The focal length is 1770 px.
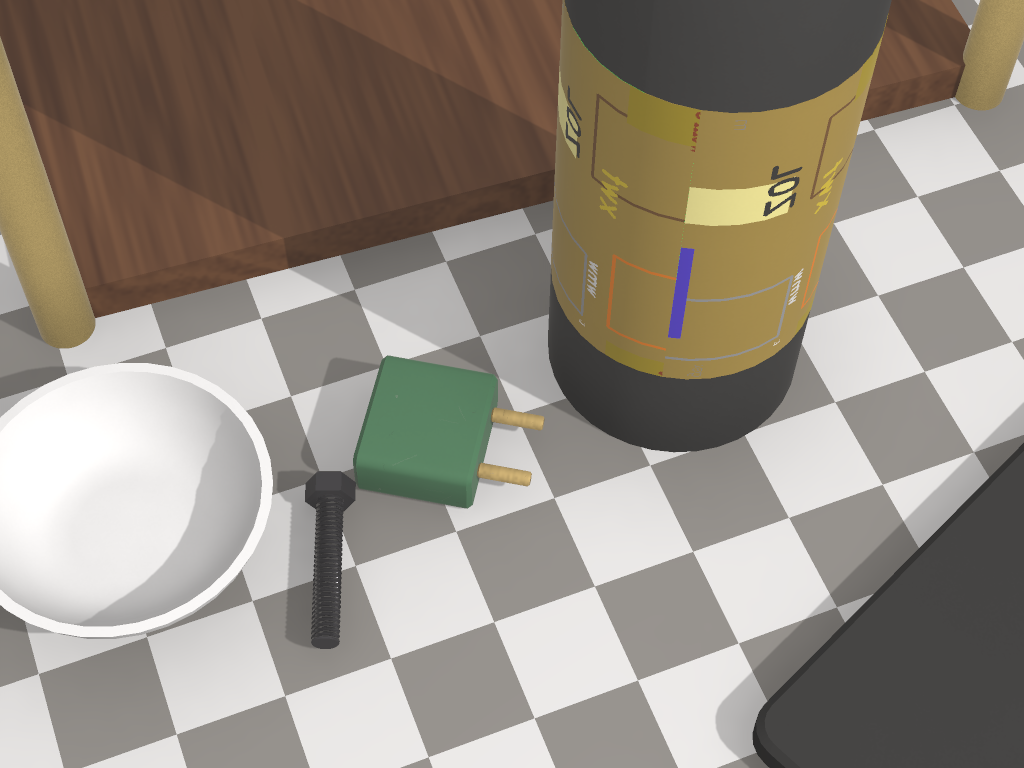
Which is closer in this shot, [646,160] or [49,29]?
[646,160]

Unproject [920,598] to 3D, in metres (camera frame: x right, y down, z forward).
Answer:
(0.111, 0.059, 0.483)

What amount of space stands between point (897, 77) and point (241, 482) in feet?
0.83

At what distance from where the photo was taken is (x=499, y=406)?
1.736 feet

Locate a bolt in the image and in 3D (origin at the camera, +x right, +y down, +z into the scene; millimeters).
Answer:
[328,552], at (-51, 47, 492)

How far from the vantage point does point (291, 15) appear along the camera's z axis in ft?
1.94

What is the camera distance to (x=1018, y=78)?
1.971 ft

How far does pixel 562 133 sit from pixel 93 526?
0.18 meters

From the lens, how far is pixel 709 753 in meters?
0.47

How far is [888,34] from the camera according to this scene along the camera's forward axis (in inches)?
23.23

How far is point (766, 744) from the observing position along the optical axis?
461 millimetres

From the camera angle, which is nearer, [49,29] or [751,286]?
[751,286]

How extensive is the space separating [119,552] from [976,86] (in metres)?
0.31

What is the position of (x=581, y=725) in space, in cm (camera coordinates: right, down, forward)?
(1.9, 9.2, 47.5)

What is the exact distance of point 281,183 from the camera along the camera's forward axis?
0.55 meters

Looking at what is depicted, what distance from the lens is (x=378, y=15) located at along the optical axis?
59.3 centimetres

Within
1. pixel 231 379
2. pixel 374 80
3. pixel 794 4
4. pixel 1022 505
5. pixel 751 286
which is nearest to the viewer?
pixel 794 4

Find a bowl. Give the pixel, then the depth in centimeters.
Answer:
[126, 499], 50.6 centimeters

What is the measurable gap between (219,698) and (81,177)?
6.97 inches
